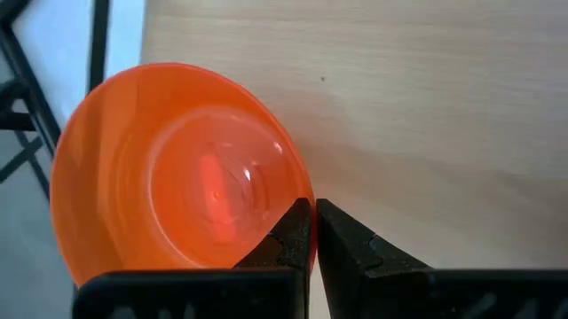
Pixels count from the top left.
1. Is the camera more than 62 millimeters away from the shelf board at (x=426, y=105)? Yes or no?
Yes.
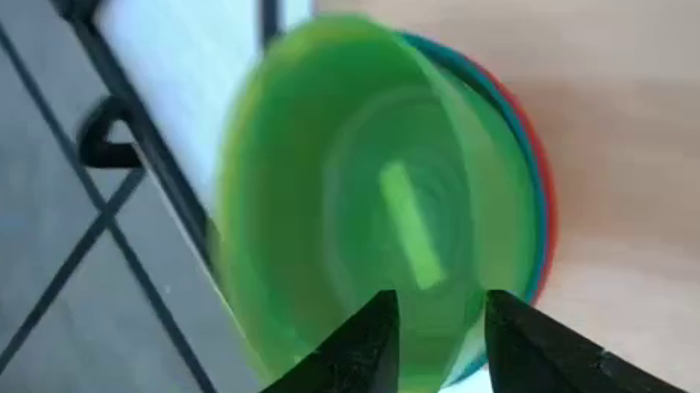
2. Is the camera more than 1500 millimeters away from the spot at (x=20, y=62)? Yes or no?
Yes.
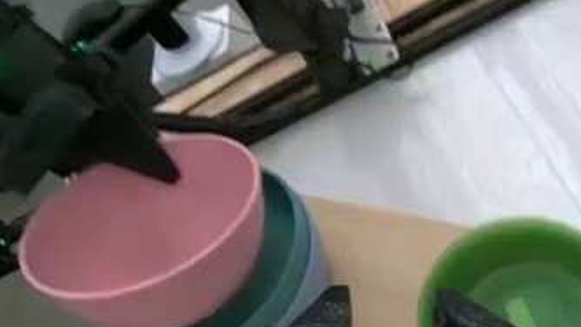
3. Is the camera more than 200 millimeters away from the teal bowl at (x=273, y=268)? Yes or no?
Yes.
